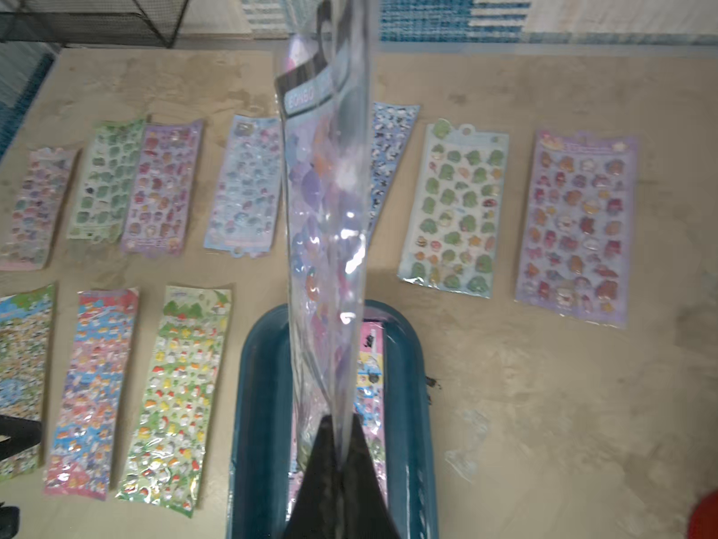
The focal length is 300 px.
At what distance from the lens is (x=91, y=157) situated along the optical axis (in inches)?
17.68

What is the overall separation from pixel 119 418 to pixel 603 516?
1.634 ft

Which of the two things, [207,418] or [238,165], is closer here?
[207,418]

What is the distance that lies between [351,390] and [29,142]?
73.3 cm

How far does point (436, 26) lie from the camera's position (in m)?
0.439

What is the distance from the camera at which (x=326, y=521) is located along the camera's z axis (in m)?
0.061

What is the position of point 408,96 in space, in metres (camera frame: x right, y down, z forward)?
(0.065, -0.220, 0.418)

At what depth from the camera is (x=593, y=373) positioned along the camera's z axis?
0.305 m

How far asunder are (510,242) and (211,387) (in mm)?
368

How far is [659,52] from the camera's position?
0.396 metres

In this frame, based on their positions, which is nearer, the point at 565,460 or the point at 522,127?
the point at 565,460

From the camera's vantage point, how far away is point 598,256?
0.332 metres

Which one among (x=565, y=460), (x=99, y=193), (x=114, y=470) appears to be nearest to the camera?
(x=565, y=460)

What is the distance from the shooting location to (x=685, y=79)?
0.381 m

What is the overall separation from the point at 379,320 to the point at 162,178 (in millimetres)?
371

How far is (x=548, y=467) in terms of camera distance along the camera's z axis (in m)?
0.287

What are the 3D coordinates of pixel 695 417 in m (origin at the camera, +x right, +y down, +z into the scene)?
(0.294, 0.121, 0.289)
